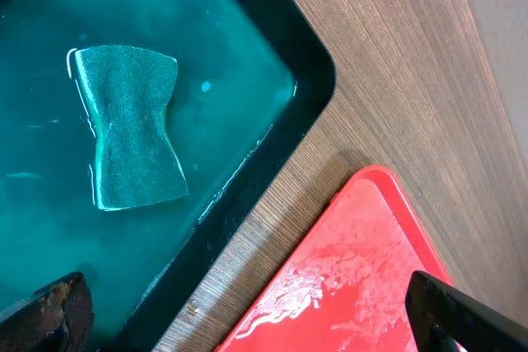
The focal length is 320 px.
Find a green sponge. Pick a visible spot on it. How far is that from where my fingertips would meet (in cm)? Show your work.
Where the fingertips would meet: pixel (245, 289), depth ≈ 9.5 cm
Green sponge: pixel (125, 74), depth ≈ 17.1 cm
Forward = object depth - fingertip depth = 17.1 - 9.5 = 7.6 cm
Right of the fingertips ≈ -6.6 cm
Down from the fingertips ≈ -8.9 cm
Distance = √(forward² + right² + down²) = √(7.6² + (-6.6)² + (-8.9)²) = 13.4 cm
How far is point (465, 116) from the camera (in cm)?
40.9
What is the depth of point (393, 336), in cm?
37.7
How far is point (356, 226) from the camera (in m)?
0.319
